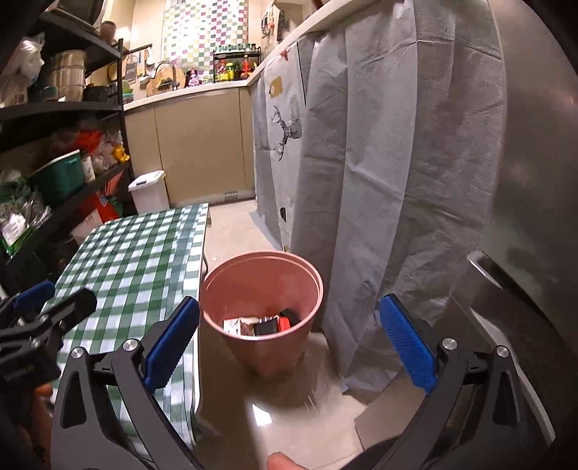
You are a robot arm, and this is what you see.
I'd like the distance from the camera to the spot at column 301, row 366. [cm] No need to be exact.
54cm
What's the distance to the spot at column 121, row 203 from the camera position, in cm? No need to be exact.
113cm
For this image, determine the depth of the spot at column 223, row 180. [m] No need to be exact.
1.41m
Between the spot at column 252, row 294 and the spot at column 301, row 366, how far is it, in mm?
248mm
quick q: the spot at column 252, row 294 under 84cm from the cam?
Yes
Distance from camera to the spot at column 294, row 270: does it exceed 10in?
Yes
